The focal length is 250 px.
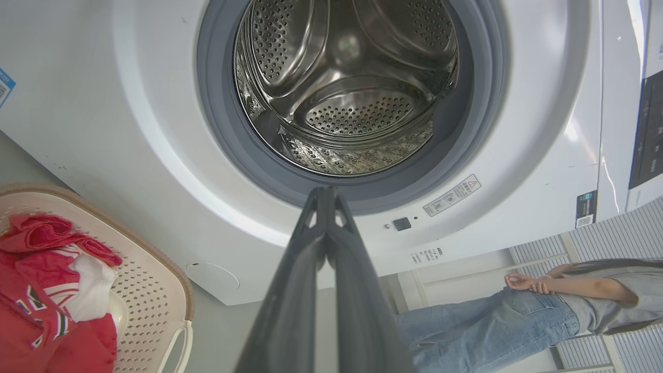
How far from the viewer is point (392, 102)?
67.8 centimetres

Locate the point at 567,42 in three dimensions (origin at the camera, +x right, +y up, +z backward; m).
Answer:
(0.225, 0.129, -0.229)

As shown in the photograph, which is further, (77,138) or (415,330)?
(415,330)

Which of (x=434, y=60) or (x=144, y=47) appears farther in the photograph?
(x=434, y=60)

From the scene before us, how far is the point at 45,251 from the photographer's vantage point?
32.0cm

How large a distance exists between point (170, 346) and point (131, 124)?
0.315 meters

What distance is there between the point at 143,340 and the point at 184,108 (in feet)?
1.175

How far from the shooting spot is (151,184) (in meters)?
0.368

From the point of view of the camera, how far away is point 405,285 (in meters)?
2.017

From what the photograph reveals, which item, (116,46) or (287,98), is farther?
(287,98)

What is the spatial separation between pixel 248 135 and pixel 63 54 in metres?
0.221

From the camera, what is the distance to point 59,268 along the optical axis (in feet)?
1.085

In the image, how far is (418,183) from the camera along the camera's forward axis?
0.348 metres

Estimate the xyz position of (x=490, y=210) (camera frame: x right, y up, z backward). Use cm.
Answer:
(21.7, -4.3, -34.2)

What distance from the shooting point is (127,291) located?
402 mm

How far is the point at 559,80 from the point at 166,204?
0.524 metres

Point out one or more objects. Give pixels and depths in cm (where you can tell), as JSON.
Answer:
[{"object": "basket", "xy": [150, 290], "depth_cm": 40.1}, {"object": "person", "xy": [518, 310]}]

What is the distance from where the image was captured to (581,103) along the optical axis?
250 mm
